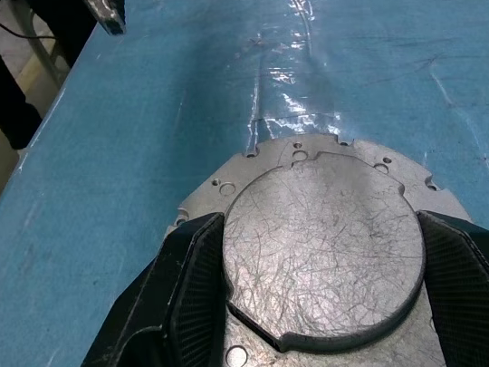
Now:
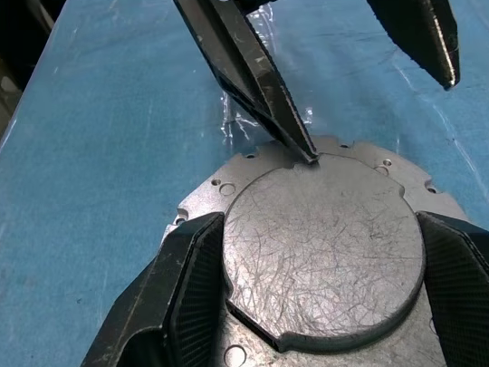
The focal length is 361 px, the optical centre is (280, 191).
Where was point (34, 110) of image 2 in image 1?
[75, 93]
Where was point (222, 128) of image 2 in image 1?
[248, 125]
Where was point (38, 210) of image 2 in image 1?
[68, 191]
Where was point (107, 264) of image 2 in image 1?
[124, 249]
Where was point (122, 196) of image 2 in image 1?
[146, 185]
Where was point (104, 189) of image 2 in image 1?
[130, 177]
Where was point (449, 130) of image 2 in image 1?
[482, 148]
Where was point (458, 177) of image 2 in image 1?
[485, 198]
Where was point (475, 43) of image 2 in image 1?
out of view
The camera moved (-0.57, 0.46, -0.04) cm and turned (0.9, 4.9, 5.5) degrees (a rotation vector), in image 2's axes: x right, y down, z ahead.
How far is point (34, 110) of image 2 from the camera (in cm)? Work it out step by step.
Match in image 1: (75, 93)
Lens distortion: small
Without the rotation = (75, 93) rotated by (-0.9, -4.9, -5.5) degrees = (24, 116)
Disparity in x = 24 - 34 = -10 px
Pixels from centre = 24 - 280 = -256 px
Depth = (focal length * move right - pixels from centre * move ahead) / disparity = (361 * (-0.57) - (-256) * (-0.04)) / (-10) = (-205.77 - 10.24) / (-10) = -216.01 / (-10) = 21.6 cm
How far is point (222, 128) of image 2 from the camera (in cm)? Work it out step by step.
Match in image 1: (248, 125)
Lens distortion: small
Without the rotation = (248, 125) rotated by (-0.9, -4.9, -5.5) degrees = (211, 135)
Disparity in x = 211 - 222 = -11 px
Pixels from centre = 211 - 280 = -69 px
Depth = (focal length * move right - pixels from centre * move ahead) / disparity = (361 * (-0.57) - (-69) * (-0.04)) / (-11) = (-205.77 - 2.76) / (-11) = -208.53 / (-11) = 19.0 cm
